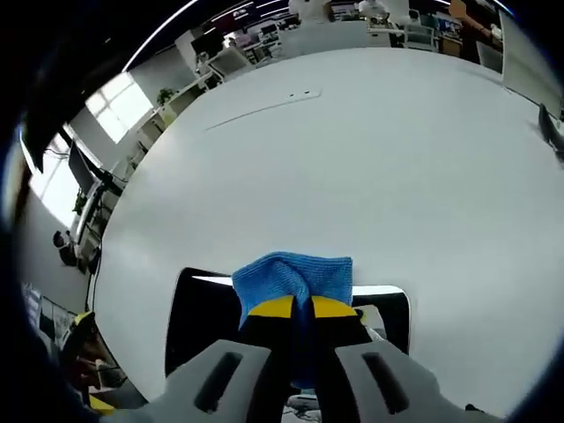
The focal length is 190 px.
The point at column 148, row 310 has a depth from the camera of 6.7 in.
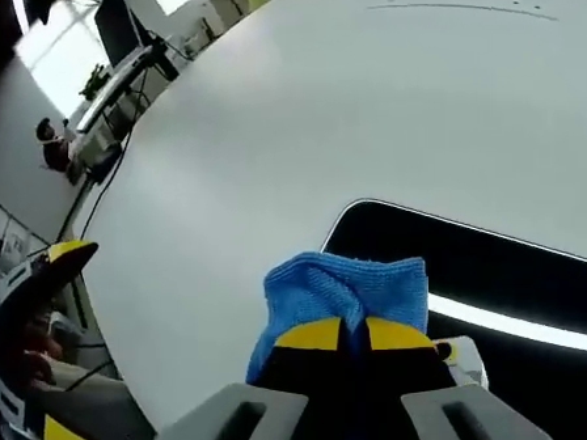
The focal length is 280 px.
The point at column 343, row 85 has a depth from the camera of 9.6 in.
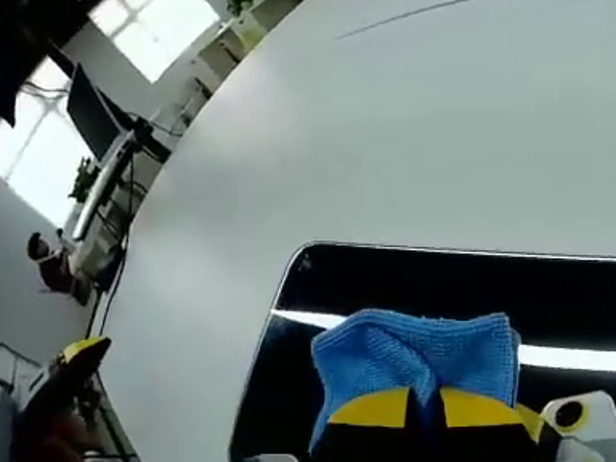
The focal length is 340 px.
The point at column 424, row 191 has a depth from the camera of 7.3 in.
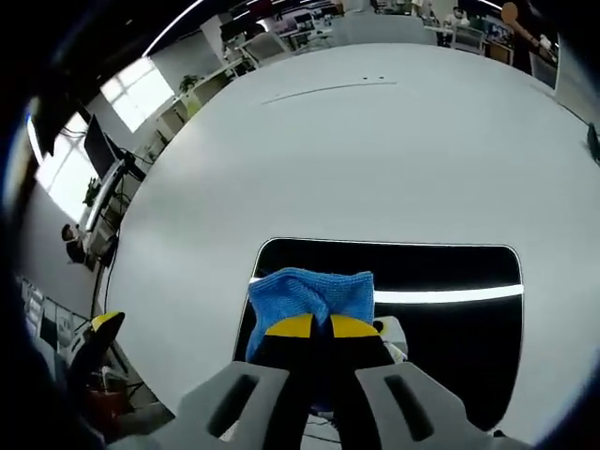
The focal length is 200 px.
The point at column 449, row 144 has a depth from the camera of 6.9 in.
